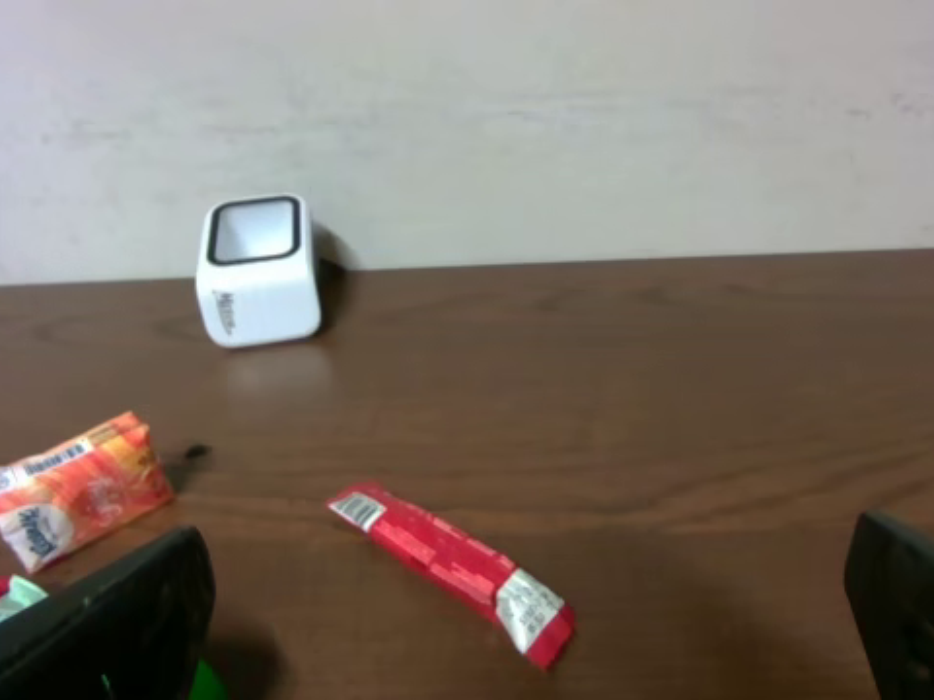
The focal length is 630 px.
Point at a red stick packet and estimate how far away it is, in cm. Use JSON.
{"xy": [434, 547], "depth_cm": 29.1}
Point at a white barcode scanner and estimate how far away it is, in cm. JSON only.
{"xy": [257, 251], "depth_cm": 49.9}
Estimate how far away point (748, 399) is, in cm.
39.8
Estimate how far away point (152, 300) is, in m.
0.581
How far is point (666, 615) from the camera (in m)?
0.270
